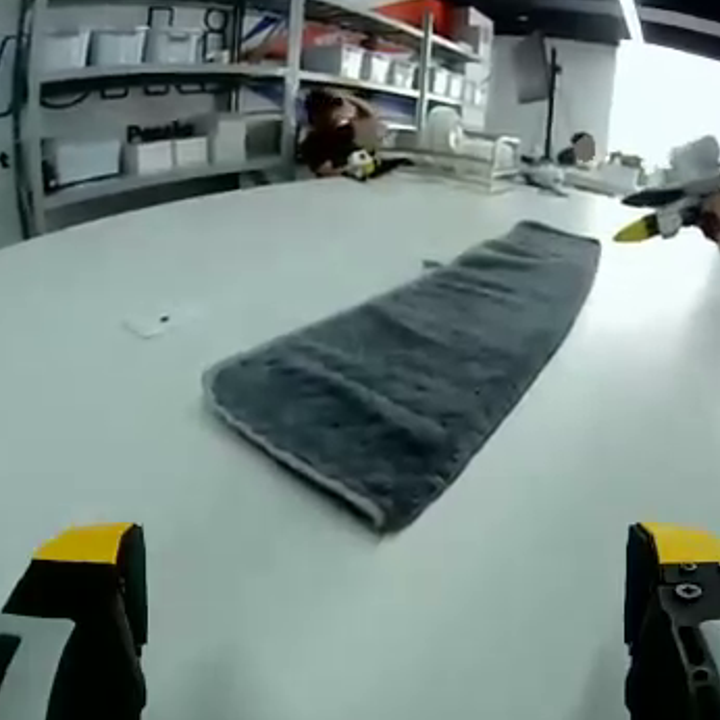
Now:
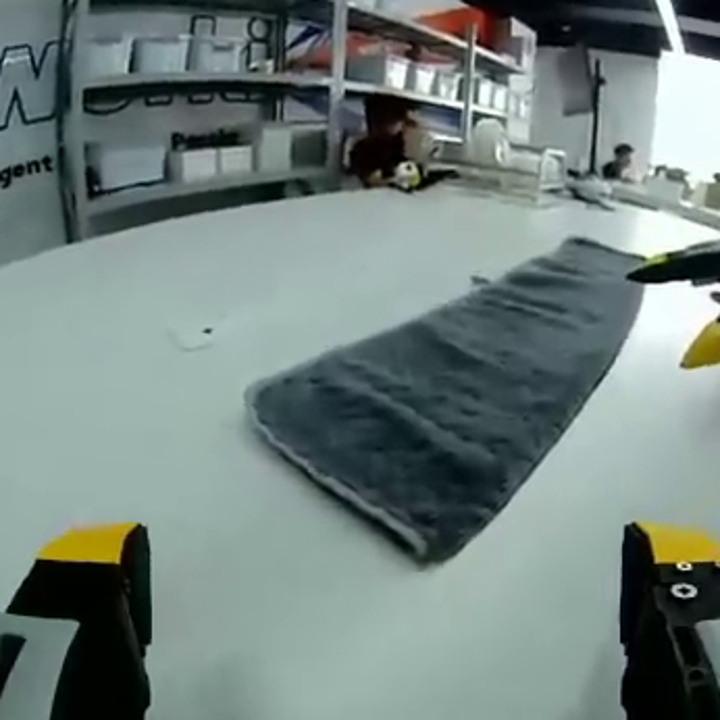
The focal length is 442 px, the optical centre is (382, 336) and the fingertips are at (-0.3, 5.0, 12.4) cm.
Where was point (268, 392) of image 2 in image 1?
[224, 375]
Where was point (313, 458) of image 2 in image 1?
[270, 436]
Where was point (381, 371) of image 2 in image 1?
[335, 351]
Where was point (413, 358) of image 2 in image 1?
[366, 339]
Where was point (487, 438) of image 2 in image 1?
[439, 412]
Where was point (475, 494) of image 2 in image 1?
[428, 464]
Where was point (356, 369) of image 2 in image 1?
[311, 350]
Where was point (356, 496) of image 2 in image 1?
[312, 470]
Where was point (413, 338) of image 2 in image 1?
[365, 320]
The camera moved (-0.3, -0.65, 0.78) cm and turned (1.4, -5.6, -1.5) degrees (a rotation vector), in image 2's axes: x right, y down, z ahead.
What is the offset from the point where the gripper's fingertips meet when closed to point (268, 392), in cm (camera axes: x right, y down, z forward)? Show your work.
Same point in image 1: (224, 375)
Lens distortion: small
With the camera's turn undone = (224, 375) rotated by (-1.4, 5.6, 1.5) degrees = (270, 381)
Shift in y = 381 - 392 = -11 px
Pixels from centre = 381 - 336 = 45 px
Depth = (focal length * move down - pixels from centre * move ahead) / shift = (442 * (-0.65) - 45 * 0.78) / (-11) = (-287.3 - 35.1) / (-11) = -322.4 / (-11) = 29.3 cm
Right of the camera ≈ -7.8 cm
Down from the camera ≈ 3.8 cm
Offset = (right, down, depth) - fingertips = (-7.8, 3.8, 29.3) - (-0.3, 5.0, 12.4) = (-7.5, -1.2, 16.9) cm
Between the fingers? no
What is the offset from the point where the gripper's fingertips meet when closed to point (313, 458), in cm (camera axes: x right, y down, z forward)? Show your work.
Same point in image 1: (270, 436)
Lens distortion: too large to triangulate
Depth ≈ 24.3 cm
Right of the camera ≈ -4.0 cm
Down from the camera ≈ 7.0 cm
Offset = (right, down, depth) - fingertips = (-4.0, 7.0, 24.3) - (-0.3, 5.0, 12.4) = (-3.7, 2.0, 11.9) cm
Between the fingers? no
